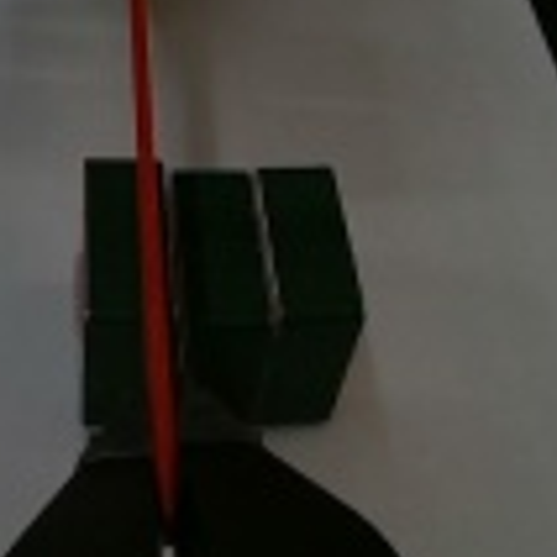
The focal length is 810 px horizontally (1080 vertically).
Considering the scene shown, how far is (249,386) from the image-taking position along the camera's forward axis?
20.9cm

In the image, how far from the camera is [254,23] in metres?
0.318

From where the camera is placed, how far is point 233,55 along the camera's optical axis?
306 mm

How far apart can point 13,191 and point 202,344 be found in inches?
3.68

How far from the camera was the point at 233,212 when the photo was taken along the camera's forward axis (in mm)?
208

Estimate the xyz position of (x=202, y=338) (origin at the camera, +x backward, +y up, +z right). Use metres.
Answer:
(-0.195, -0.011, -0.019)

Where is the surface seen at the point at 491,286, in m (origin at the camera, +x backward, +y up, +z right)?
(-0.271, -0.002, 0.066)

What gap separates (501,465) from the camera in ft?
0.776

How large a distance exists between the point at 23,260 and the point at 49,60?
0.072 metres

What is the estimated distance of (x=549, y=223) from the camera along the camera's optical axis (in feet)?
0.950

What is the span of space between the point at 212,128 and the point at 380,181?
59 mm

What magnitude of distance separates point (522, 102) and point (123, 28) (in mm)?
150

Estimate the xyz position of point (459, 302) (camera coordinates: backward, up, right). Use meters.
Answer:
(-0.265, -0.006, 0.055)

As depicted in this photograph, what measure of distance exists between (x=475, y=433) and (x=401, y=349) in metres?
0.027

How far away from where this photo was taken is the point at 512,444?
24.1 centimetres

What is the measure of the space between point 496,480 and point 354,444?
0.128 feet

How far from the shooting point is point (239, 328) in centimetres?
19.3

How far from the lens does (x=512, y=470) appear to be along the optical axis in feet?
0.777
